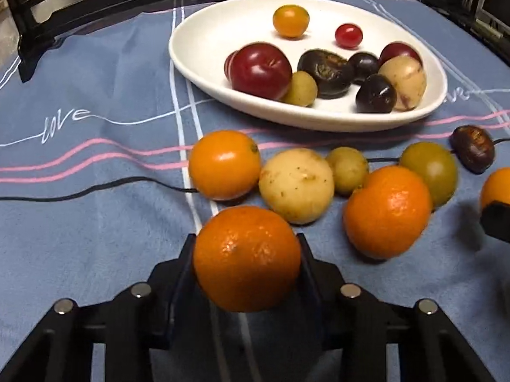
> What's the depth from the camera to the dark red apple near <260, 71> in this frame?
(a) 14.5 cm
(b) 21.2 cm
(a) 14.5 cm
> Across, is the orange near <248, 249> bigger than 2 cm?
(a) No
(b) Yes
(b) Yes
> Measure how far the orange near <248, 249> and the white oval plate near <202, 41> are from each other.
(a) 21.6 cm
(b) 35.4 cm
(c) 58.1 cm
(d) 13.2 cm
(a) 21.6 cm
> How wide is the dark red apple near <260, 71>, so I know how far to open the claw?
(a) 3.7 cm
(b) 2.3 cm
(a) 3.7 cm
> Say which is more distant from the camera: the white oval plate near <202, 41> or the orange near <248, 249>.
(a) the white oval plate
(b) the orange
(a) the white oval plate
